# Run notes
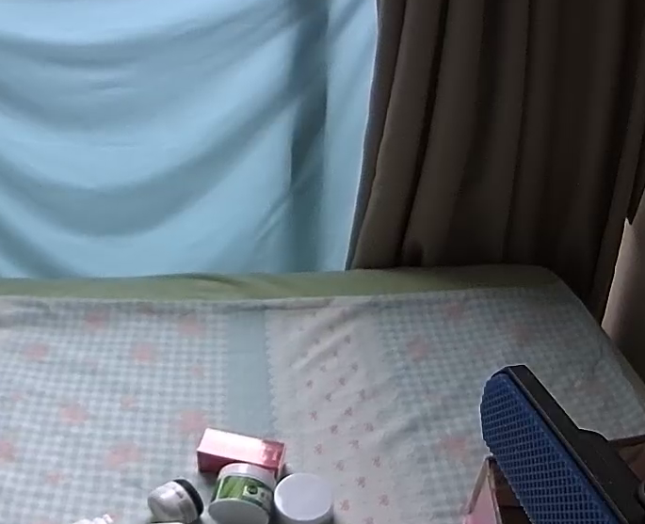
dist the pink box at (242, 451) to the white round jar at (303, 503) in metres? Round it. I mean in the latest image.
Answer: 0.11 meters
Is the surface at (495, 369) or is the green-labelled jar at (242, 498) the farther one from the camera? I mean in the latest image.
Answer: The surface at (495, 369)
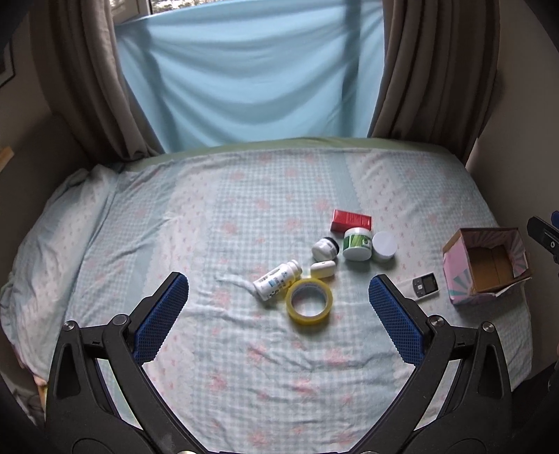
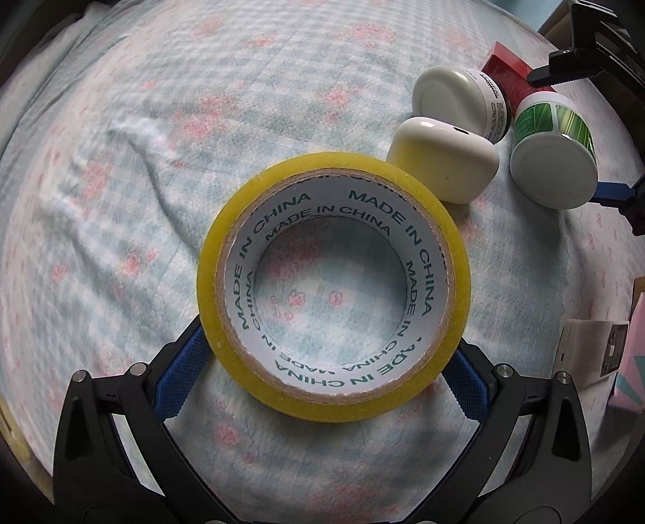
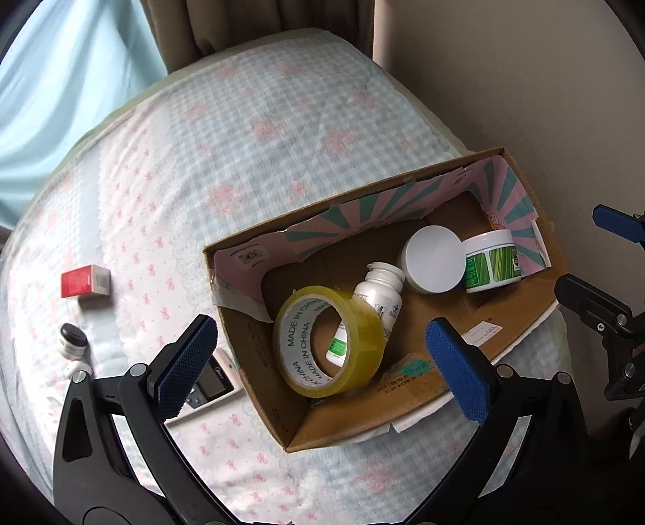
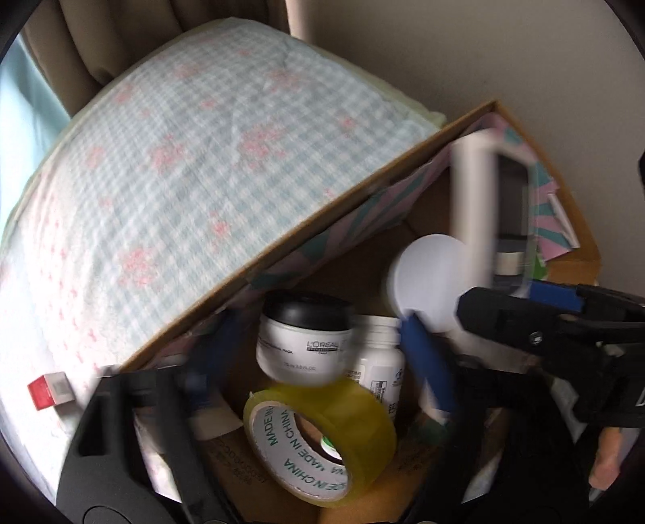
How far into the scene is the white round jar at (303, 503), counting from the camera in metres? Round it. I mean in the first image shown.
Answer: 0.63 meters
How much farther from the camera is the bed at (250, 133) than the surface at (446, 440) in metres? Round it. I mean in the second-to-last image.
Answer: 0.12 meters
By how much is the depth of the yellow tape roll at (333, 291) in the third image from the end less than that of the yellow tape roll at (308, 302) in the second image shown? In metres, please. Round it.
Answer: 0.33 meters
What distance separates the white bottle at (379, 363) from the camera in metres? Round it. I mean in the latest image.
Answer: 0.14 meters
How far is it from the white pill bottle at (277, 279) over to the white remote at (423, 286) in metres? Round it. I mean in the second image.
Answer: 0.36 meters
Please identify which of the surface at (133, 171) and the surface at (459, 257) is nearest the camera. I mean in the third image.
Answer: The surface at (459, 257)
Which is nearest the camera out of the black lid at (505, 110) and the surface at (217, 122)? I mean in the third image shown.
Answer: The black lid at (505, 110)
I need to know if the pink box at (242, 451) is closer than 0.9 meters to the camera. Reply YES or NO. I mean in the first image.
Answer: YES
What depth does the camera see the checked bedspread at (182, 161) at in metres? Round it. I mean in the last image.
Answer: 0.22 meters
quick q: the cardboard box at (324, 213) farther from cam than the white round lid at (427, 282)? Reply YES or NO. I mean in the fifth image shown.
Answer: NO
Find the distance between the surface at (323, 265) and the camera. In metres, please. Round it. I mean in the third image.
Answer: 0.12 meters
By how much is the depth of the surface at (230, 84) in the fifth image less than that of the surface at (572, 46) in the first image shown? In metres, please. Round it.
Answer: 0.72 meters
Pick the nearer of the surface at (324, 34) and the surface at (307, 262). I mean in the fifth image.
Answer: The surface at (307, 262)
